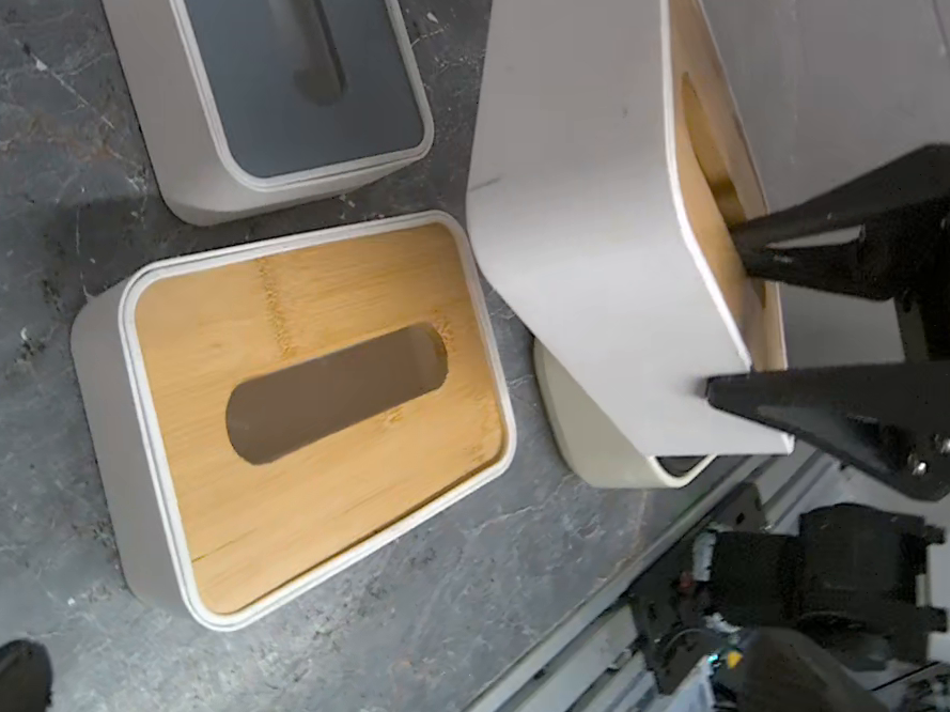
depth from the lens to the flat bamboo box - 28 cm.
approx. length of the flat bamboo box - 18 cm.
